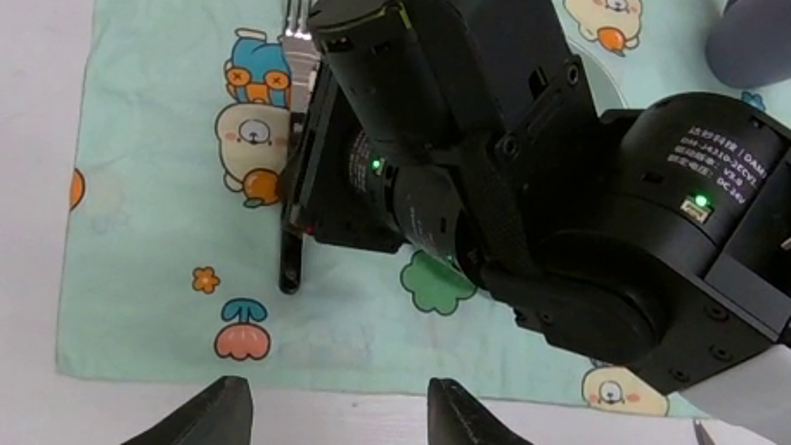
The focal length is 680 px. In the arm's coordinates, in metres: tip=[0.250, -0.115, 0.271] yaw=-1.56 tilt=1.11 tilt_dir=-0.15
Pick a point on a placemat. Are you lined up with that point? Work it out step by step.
Placemat: pixel (151, 151)
Spot straight below the gripper: (215, 427)
Gap right in the image: about -0.045 m
Gap up in the image: about 0.162 m
Image right, in the arm's axes = (cos(yaw), sin(yaw)) = (cos(-1.56), sin(-1.56)) = (0.011, -1.000)
Image up, in the arm's axes = (-sin(yaw), cos(yaw)) = (1.000, 0.011)
Move = gap right * image right + gap up * image up = -0.045 * (0.011, -1.000) + 0.162 * (1.000, 0.011) = (0.162, 0.047) m
Target = tip + move = (0.250, -0.115) + (0.162, 0.047) = (0.412, -0.068) m
Distance to move = sqrt(0.162^2 + 0.047^2) = 0.169 m
Lined up (within 0.02 m)? 0.169 >= 0.02, so no
